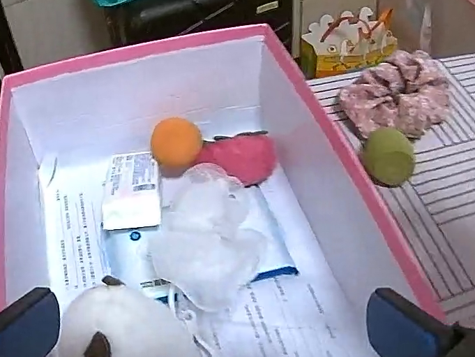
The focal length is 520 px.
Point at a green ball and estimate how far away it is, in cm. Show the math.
Location: (389, 156)
Edges: (387, 127), (387, 187)
Size in pixels = 187 - 127 = 60 px
Actual size ~ 4.8 cm
Depth = focal length * actual size / size in pixels = 520 * 4.8 / 60 = 41.6 cm
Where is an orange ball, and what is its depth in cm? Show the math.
Location: (176, 142)
Edges: (153, 156), (198, 130)
Size in pixels = sqrt((198 - 153)**2 + (156 - 130)**2) = 52 px
Actual size ~ 4.0 cm
Depth = focal length * actual size / size in pixels = 520 * 4.0 / 52 = 40.0 cm
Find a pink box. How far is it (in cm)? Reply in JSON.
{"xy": [349, 154], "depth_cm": 28.5}
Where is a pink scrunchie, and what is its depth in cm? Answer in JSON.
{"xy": [395, 88], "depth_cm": 45.0}
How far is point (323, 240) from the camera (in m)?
0.355
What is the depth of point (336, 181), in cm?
30.9
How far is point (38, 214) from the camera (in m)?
0.386
